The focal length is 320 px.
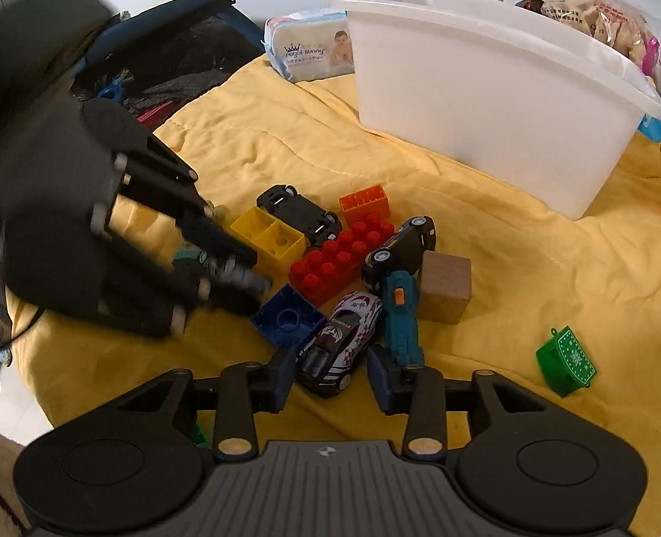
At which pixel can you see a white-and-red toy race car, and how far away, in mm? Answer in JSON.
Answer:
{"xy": [343, 332], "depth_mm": 166}

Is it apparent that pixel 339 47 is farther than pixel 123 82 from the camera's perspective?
No

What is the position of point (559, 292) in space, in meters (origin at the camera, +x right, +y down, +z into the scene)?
(0.159, 0.016, 0.185)

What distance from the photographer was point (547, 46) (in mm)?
133

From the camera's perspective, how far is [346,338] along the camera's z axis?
0.537 feet

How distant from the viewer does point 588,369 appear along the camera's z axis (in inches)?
5.31

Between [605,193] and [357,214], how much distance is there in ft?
0.877

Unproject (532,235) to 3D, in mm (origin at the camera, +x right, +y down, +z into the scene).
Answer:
(155, -26, 214)

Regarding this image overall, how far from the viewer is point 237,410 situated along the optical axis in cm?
7.2

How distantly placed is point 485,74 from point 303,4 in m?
0.882

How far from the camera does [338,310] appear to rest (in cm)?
17.8

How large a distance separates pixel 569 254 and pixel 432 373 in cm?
19.1

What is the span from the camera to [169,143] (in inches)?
12.81

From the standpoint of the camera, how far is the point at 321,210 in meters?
0.228

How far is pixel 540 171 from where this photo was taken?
0.218 metres

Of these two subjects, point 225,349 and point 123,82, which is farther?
point 123,82

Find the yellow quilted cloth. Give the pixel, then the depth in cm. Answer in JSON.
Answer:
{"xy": [488, 245], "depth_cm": 21.2}

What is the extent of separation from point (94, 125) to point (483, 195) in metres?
0.274

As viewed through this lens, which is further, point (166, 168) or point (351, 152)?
point (351, 152)
